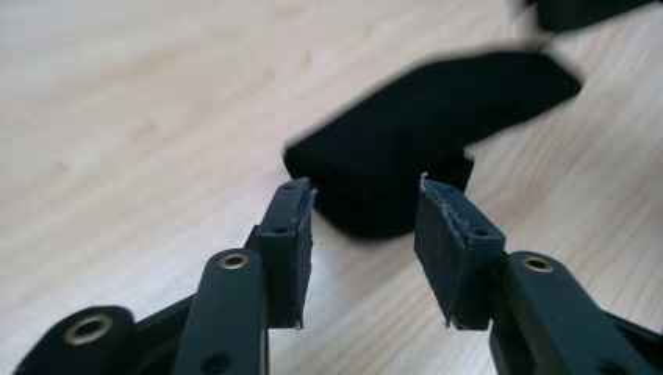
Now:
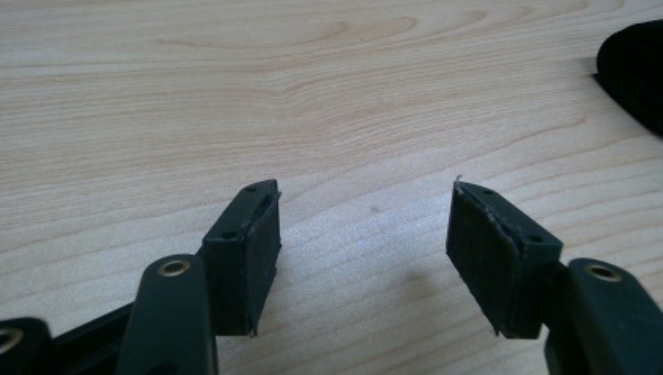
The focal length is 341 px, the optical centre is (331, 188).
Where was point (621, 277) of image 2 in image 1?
on the gripper
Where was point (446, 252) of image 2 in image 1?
on the gripper
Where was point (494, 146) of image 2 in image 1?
hidden
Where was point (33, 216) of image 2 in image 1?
out of view
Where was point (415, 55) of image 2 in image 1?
[52, 219]
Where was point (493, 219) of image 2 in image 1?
on the gripper
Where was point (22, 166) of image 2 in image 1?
out of view
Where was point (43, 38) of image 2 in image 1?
out of view
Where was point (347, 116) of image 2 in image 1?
out of view
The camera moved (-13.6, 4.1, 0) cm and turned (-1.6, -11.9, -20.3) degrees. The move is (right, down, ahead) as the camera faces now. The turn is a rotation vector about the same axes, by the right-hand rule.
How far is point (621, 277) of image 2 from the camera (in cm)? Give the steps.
Same point in image 1: it moves with the camera, so can't triangulate
Depth by eye ~ 6.1 cm
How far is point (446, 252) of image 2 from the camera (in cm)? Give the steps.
Same point in image 1: it moves with the camera, so can't triangulate
Depth by eye ~ 11.6 cm
